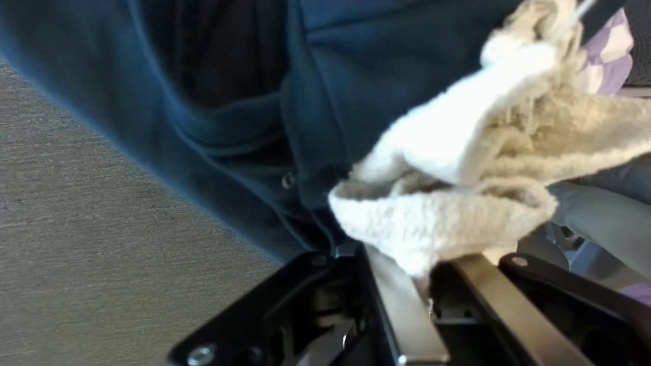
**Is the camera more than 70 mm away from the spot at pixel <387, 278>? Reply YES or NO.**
YES

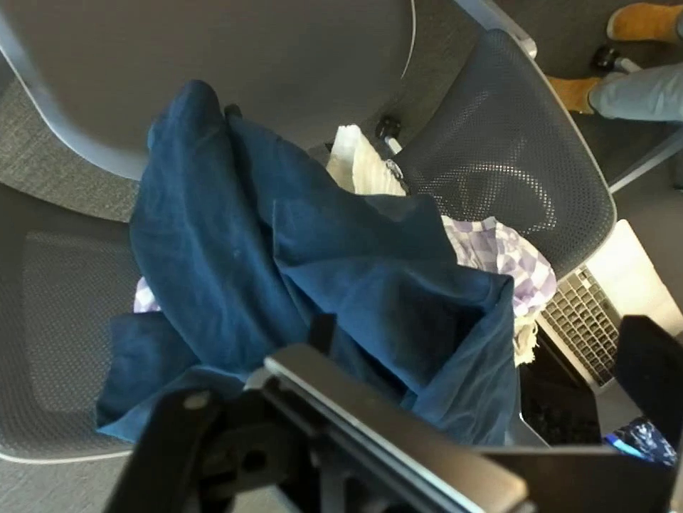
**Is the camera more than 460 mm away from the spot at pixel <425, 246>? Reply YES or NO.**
NO

